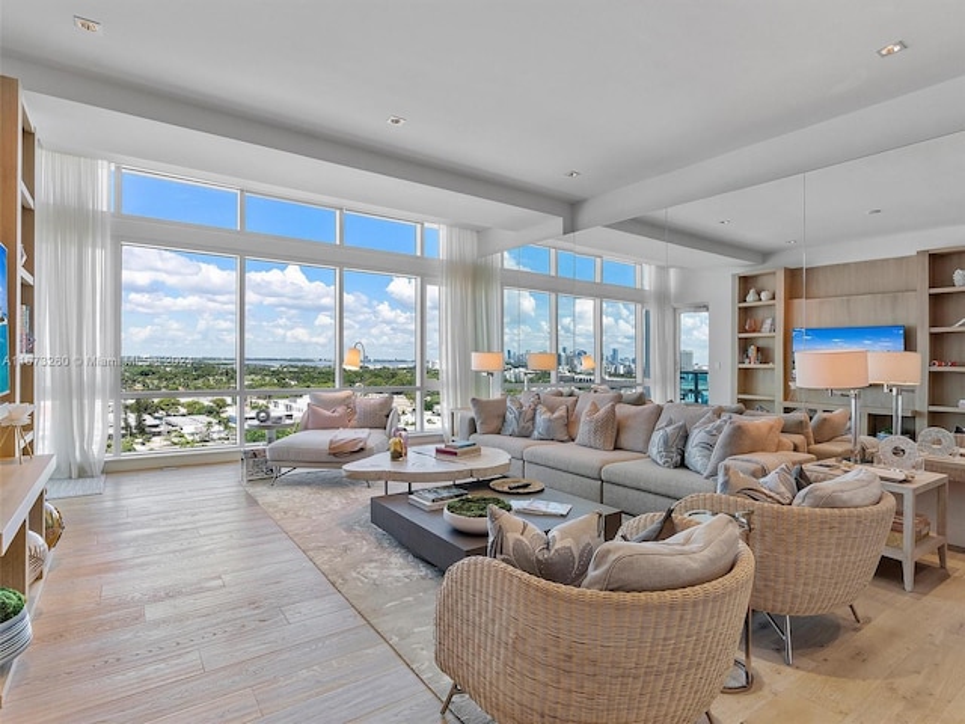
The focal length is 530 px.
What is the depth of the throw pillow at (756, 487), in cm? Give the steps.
Edges: (716, 482), (792, 498)
Real size ≈ 33.3 cm
Size in the image = √((792 - 716)² + (498 - 482)²) = 78 px
Distance from the camera = focal length · real size / size in the image = 530 · 33.3 / 78 = 226.3 cm
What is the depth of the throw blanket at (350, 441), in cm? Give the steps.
Edges: (328, 444), (367, 442)
Real size ≈ 37.7 cm
Size in the image = √((367 - 328)² + (444 - 442)²) = 39 px
Distance from the camera = focal length · real size / size in the image = 530 · 37.7 / 39 = 512.3 cm
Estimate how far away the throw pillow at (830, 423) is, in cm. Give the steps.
Edges: (810, 425), (849, 425)
Real size ≈ 29.0 cm
Size in the image = 849 - 810 = 39 px
Distance from the camera = focal length · real size / size in the image = 530 · 29.0 / 39 = 394.1 cm
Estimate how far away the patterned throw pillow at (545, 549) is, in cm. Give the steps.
Edges: (488, 533), (603, 541)
Real size ≈ 35.2 cm
Size in the image = √((603 - 488)² + (541 - 533)²) = 115 px
Distance from the camera = focal length · real size / size in the image = 530 · 35.2 / 115 = 162.2 cm
